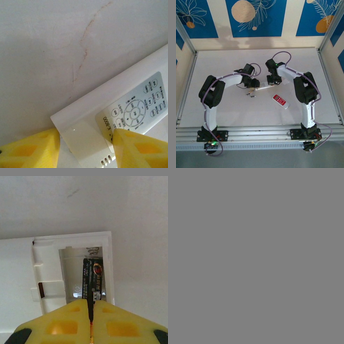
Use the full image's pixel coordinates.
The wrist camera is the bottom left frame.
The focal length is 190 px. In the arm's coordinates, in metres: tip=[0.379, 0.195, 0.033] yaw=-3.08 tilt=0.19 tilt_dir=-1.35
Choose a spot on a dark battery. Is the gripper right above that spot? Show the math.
Dark battery: at (93, 270)
Where the gripper would land: (92, 301)
Error right in the picture ~ 0.000 m
Error up in the picture ~ 0.017 m
Picture right, in the arm's axes = (cos(yaw), sin(yaw)) = (cos(-3.08), sin(-3.08)) = (-0.998, -0.062)
Picture up, in the arm's axes = (-sin(yaw), cos(yaw)) = (0.062, -0.998)
Move = error right * picture right + error up * picture up = 0.000 * (-0.998, -0.062) + 0.017 * (0.062, -0.998) = (0.001, -0.017) m
Target = tip + move = (0.379, 0.195) + (0.001, -0.017) = (0.380, 0.178) m
Length of the move = sqrt(0.001**2 + (-0.017)**2) = 0.017 m
Lined up (within 0.02 m)? 0.017 < 0.02, so yes
